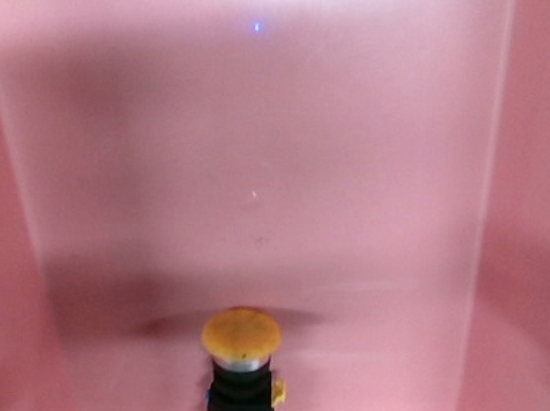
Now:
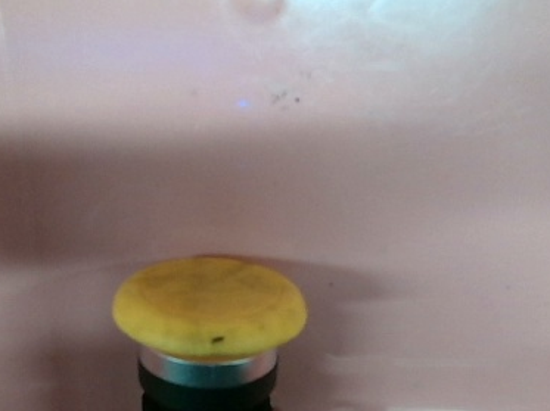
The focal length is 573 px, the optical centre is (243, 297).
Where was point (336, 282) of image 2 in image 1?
[289, 314]
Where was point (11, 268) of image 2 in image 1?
[142, 311]
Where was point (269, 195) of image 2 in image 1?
[257, 279]
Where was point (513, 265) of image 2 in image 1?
[368, 305]
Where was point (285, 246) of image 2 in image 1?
[265, 300]
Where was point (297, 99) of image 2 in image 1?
[268, 242]
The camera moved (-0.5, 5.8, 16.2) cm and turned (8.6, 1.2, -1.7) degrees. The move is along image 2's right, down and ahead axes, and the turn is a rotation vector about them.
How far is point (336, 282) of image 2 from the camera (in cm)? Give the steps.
In image 1: (289, 314)
Lens distortion: small
Without the rotation = (289, 314) rotated by (-8.6, -1.2, 1.7) degrees = (276, 402)
Parallax in y = 402 - 282 = 120 px
Pixels from centre = 402 - 297 = 105 px
Depth = (focal length * move down - pixels from centre * move ahead) / parallax = (573 * 5.8 - 105 * 16.2) / 120 = (3323.4 - 1701) / 120 = 1622.4 / 120 = 13.5 cm
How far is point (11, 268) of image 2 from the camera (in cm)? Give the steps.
In image 1: (142, 311)
Lens distortion: small
Without the rotation = (142, 311) rotated by (-8.6, -1.2, 1.7) degrees = (126, 395)
Parallax in y = 395 - 268 = 127 px
Pixels from centre = 395 - 297 = 98 px
Depth = (focal length * move down - pixels from centre * move ahead) / parallax = (573 * 5.8 - 98 * 16.2) / 127 = (3323.4 - 1587.6) / 127 = 1735.8 / 127 = 13.7 cm
